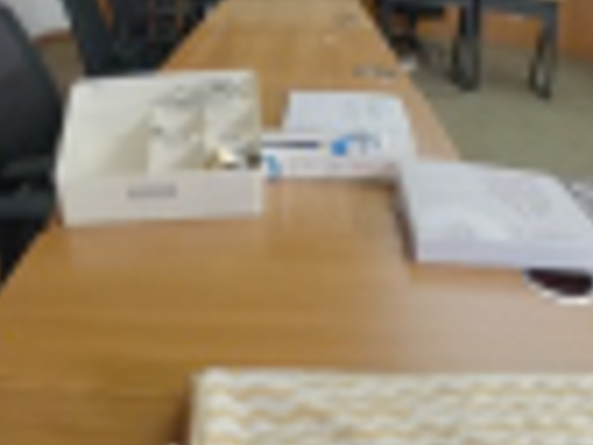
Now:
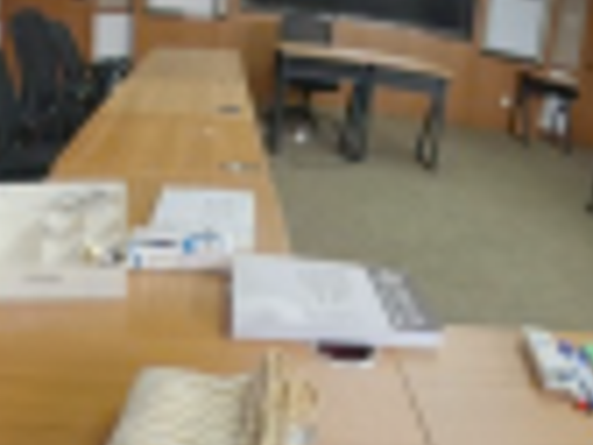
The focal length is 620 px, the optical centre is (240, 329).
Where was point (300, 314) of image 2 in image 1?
[500, 231]
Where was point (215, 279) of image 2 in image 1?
[377, 190]
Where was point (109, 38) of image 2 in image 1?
out of view
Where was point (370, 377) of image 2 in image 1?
out of view
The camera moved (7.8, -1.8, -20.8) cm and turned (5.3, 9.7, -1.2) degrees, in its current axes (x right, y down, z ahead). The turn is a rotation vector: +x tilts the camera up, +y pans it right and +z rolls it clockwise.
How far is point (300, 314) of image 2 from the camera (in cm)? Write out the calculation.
Same point in image 1: (500, 231)
Lens distortion: too large to triangulate
Depth by eye ≈ 80.2 cm
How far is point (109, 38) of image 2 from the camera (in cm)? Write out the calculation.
Same point in image 1: out of view, so can't triangulate
Depth by eye ≈ 530.9 cm
